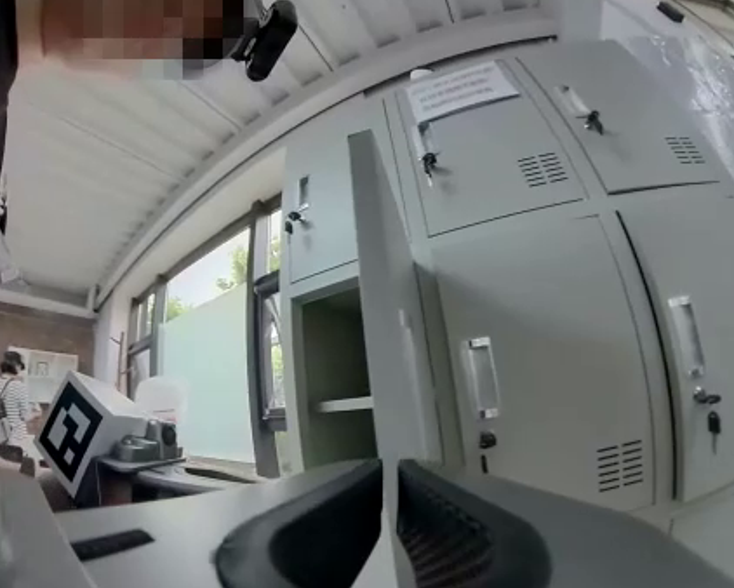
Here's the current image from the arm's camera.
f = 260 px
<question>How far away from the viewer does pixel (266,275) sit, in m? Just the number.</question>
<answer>1.697</answer>
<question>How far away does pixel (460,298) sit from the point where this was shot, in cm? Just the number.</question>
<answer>36.6</answer>
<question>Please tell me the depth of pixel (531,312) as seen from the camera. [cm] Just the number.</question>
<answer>31.4</answer>
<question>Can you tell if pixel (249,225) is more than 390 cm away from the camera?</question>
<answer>no</answer>
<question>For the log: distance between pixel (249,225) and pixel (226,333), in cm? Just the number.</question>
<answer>82.2</answer>
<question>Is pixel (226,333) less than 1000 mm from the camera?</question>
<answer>no</answer>
